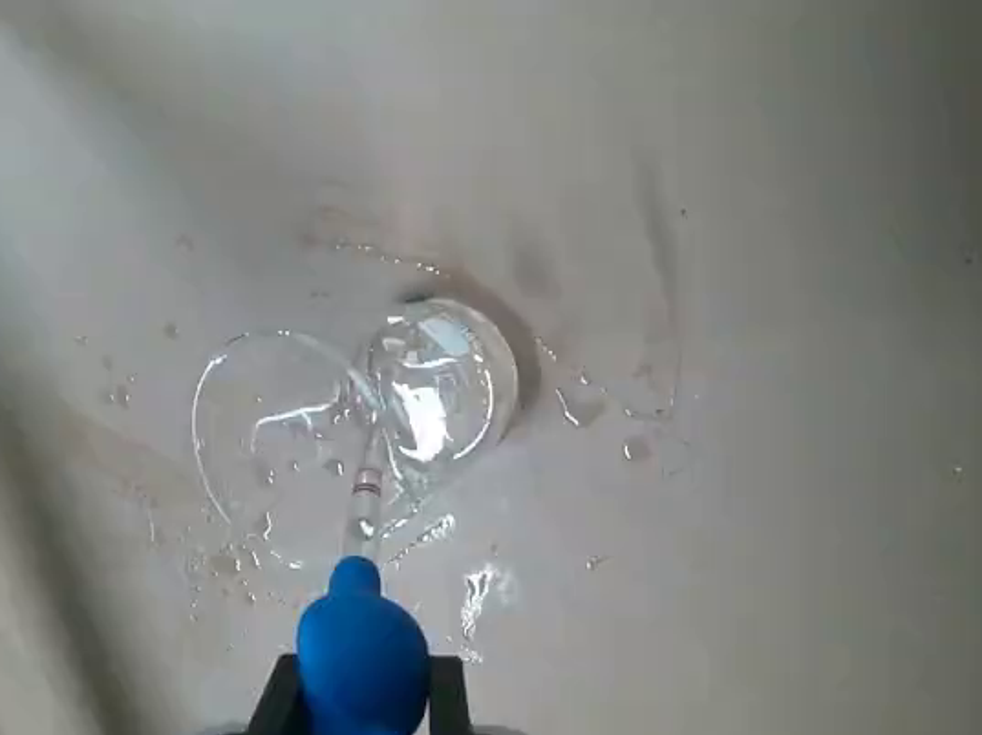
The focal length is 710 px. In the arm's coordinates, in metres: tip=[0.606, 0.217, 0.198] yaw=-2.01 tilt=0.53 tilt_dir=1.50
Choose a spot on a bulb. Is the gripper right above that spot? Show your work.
Bulb: pixel (362, 668)
Spot straight below the gripper: (606, 448)
Gap right in the image ~ 0.008 m, ignoring height (the point only appears left of the landing spot because of the viewpoint)
Gap up in the image ~ 0.017 m, ignoring height (the point only appears below the landing spot because of the viewpoint)
Image right, in the arm's axes = (cos(yaw), sin(yaw)) = (cos(-2.01), sin(-2.01)) = (-0.425, -0.905)
Image up, in the arm's axes = (-sin(yaw), cos(yaw)) = (0.905, -0.425)
Move = gap right * image right + gap up * image up = 0.008 * (-0.425, -0.905) + 0.017 * (0.905, -0.425) = (0.012, -0.014) m
Target = tip + move = (0.606, 0.217) + (0.012, -0.014) = (0.618, 0.203) m
Length of the move = sqrt(0.012**2 + (-0.014)**2) = 0.018 m
Lined up (within 0.02 m)? 0.018 < 0.02, so yes
